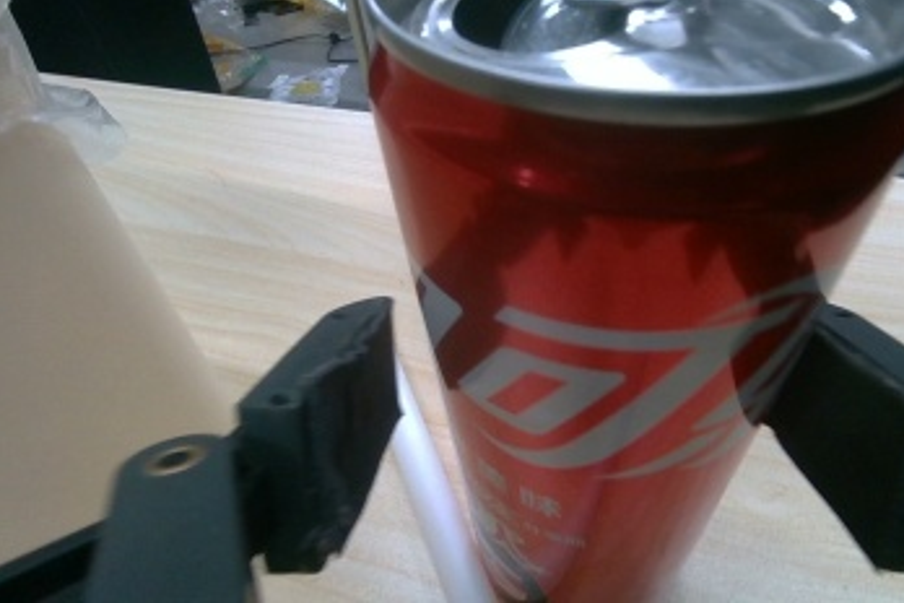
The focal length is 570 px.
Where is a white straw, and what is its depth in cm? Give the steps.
Location: (432, 500)
Edge pixels: (410, 493), (449, 479)
Apparent size = √((449 - 410)² + (493 - 479)²) = 41 px
Real size ≈ 1.2 cm
Depth = focal length · real size / apparent size = 570 · 1.2 / 41 = 16.7 cm
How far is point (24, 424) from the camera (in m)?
0.103
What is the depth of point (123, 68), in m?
1.278
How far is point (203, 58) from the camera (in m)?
1.287
